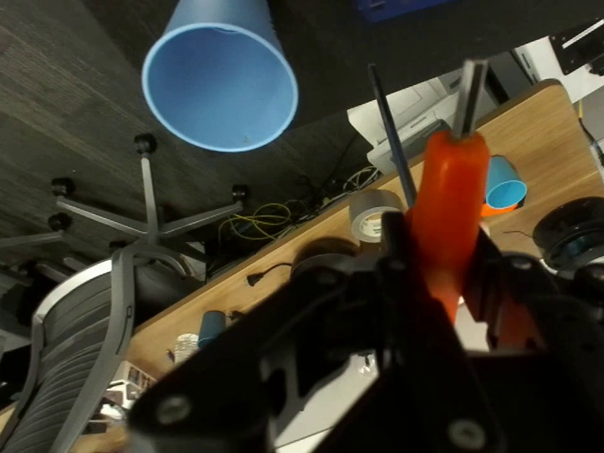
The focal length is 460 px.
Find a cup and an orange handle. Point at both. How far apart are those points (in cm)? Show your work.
Cup: at (506, 189), depth ~ 84.9 cm
Orange handle: at (445, 212), depth ~ 13.6 cm
Gap across the image ~ 25.5 cm
Depth gap = 84.9 - 13.6 = 71.3 cm
Straight-line distance = sqrt(gap across the image**2 + depth gap**2) = sqrt(25.5**2 + 71.3**2) = 75.7 cm
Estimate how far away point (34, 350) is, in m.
1.420
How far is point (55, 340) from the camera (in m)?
1.386
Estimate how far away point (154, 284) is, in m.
1.356
